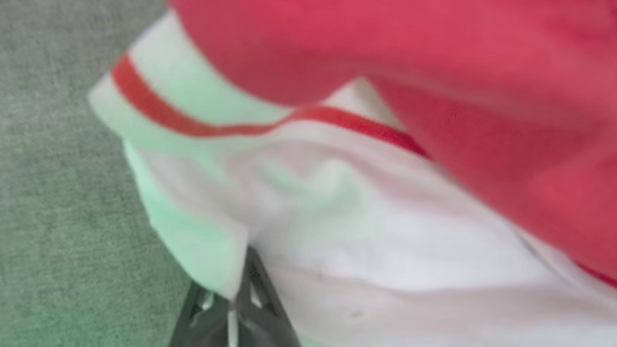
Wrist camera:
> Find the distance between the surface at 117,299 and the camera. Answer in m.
0.100
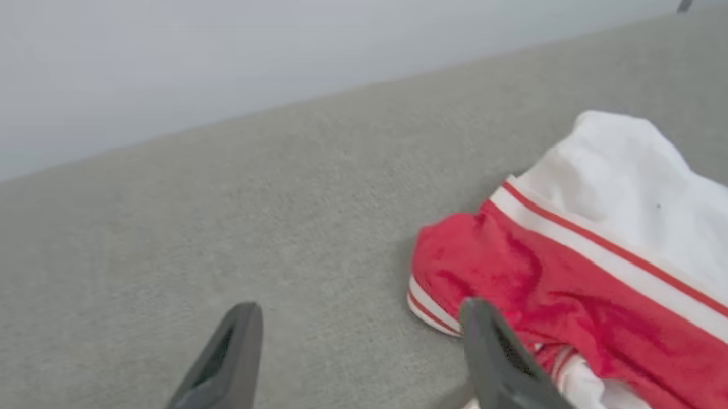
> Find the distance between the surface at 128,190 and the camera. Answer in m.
0.353
